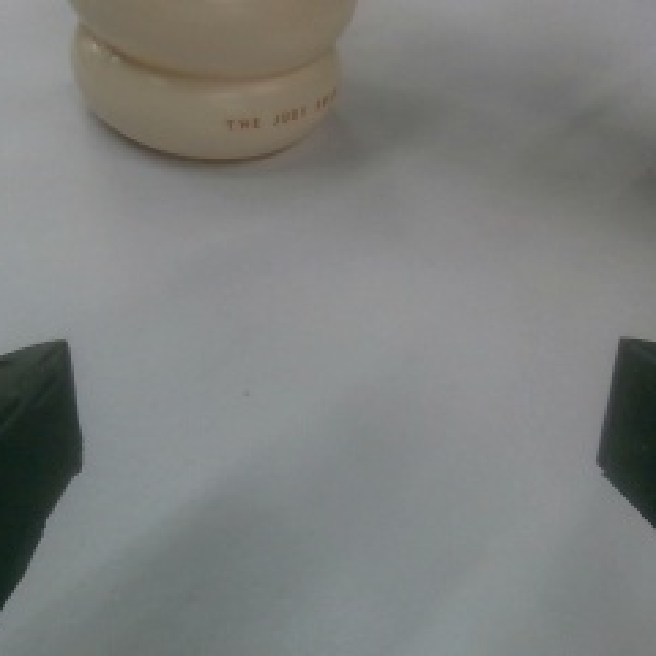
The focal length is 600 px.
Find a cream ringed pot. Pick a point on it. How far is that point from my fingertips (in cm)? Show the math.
Where the fingertips would meet: at (332, 367), depth ≈ 11.4 cm
Cream ringed pot: at (195, 116), depth ≈ 19.9 cm
Forward = object depth - fingertip depth = 19.9 - 11.4 = 8.5 cm
Right of the fingertips ≈ -3.9 cm
Down from the fingertips ≈ -7.9 cm
Total distance = sqrt(forward^2 + right^2 + down^2) = sqrt(8.5^2 + (-3.9)^2 + (-7.9)^2) = 12.2 cm
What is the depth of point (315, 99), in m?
0.22
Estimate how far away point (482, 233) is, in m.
0.22
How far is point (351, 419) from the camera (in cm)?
16.0
